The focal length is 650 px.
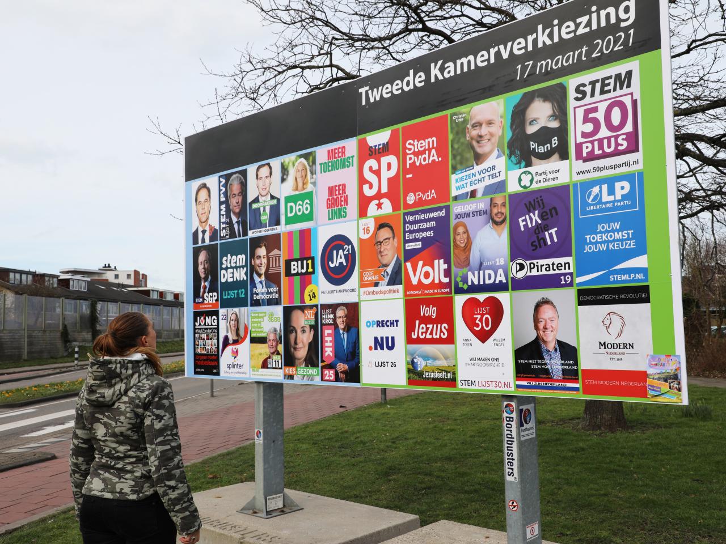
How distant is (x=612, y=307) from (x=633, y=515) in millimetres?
2929

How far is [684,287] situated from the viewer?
24.0 metres

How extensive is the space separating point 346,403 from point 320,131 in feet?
31.8

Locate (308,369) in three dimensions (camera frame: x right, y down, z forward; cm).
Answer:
(-44, 78, 523)

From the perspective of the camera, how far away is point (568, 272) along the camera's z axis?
3.50 meters

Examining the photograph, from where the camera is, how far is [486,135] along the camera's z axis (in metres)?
3.94

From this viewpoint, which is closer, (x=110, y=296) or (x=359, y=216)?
(x=359, y=216)

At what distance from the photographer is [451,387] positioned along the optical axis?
408 cm

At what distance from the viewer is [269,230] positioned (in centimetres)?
558

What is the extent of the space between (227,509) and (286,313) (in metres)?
1.84

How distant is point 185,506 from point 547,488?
14.3 feet

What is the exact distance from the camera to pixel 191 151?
6.41 metres

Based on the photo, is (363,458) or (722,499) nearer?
(722,499)

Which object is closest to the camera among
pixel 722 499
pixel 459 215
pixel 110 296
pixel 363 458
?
pixel 459 215

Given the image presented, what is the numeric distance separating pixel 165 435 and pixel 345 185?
250cm

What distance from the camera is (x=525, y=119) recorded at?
147 inches

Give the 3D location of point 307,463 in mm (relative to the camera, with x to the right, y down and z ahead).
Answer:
(-686, 2385, 8062)

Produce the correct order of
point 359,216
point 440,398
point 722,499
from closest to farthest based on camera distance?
point 359,216 < point 722,499 < point 440,398

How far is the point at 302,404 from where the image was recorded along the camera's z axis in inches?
571

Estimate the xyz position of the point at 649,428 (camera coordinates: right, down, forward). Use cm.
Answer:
(409, 224, 913)

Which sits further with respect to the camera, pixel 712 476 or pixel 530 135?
pixel 712 476

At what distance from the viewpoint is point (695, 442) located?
26.5ft

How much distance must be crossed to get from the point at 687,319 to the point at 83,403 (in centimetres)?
2425
